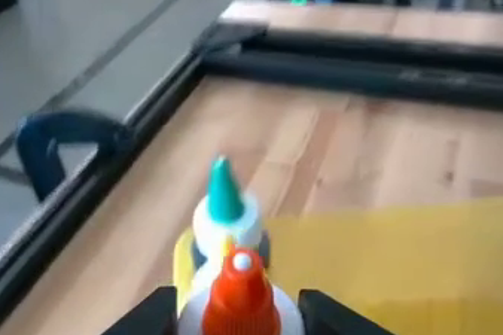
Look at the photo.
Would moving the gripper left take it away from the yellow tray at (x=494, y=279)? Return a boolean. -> True
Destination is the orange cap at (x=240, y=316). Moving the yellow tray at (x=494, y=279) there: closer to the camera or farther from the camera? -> Closer
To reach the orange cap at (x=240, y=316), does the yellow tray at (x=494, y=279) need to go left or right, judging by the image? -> Left
